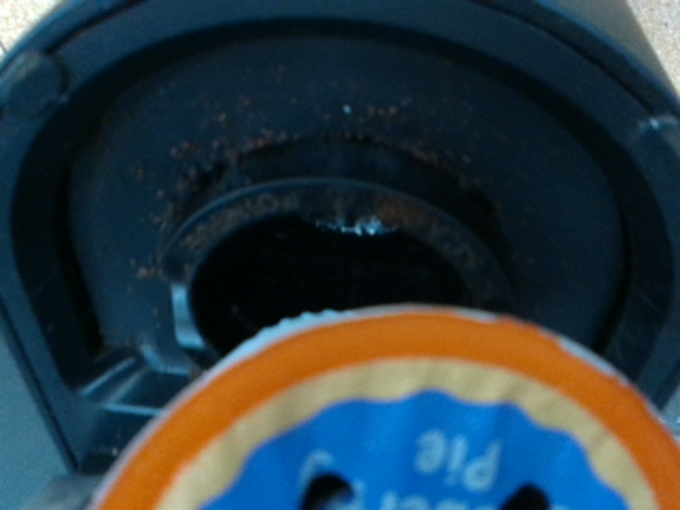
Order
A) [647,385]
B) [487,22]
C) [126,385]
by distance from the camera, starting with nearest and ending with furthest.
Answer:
1. [487,22]
2. [647,385]
3. [126,385]

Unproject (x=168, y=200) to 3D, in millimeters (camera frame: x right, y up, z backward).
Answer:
(-29, 8, -104)

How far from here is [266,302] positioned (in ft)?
0.429

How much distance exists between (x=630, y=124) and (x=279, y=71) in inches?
1.75

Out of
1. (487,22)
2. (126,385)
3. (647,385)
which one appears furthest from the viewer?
(126,385)

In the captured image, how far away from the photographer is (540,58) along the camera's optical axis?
2.90 inches

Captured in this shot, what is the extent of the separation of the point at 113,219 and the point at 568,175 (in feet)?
0.236

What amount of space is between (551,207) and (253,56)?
1.91 inches

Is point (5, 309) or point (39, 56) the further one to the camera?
point (5, 309)

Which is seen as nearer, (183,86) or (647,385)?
(183,86)

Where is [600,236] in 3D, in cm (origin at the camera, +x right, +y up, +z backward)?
(3.8, 0.3, -10.1)

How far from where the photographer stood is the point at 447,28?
0.238ft

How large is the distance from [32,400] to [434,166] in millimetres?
94

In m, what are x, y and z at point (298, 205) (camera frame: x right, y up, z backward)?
(-0.007, 0.007, -0.092)

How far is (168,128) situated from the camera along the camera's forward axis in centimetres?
9.4

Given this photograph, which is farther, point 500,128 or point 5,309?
point 5,309

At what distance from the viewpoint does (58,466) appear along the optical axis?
14.9cm

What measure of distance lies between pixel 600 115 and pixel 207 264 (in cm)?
6.5

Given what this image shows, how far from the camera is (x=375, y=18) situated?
0.073 m

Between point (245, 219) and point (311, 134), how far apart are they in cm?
1.6

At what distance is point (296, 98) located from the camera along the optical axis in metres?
0.089

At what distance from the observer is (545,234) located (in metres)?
0.102

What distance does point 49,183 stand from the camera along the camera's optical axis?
0.098 meters
